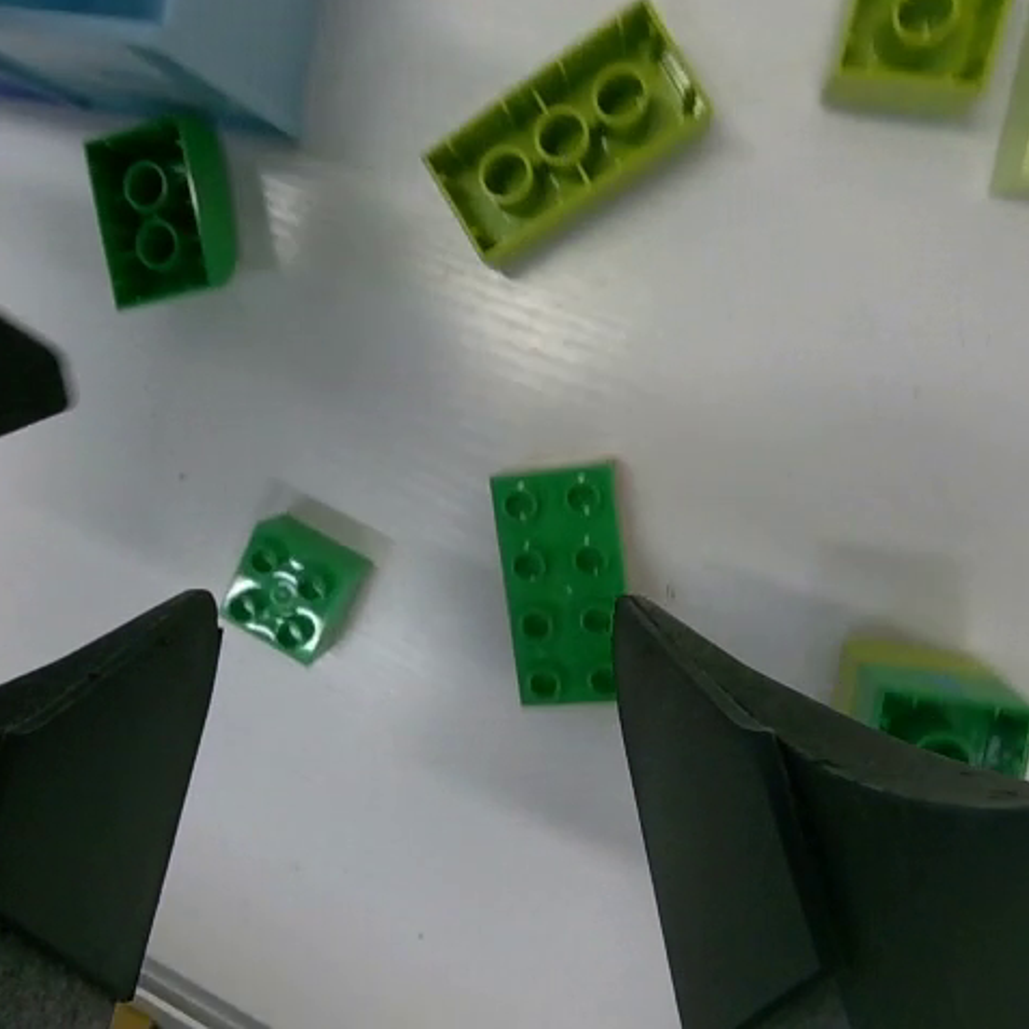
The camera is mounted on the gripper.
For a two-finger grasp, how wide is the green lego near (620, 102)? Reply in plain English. Close to 3.4 cm.
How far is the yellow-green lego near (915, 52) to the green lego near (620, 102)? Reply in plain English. Estimated: 6.5 cm.
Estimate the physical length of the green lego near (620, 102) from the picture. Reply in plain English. Roughly 6.4 cm at its longest.
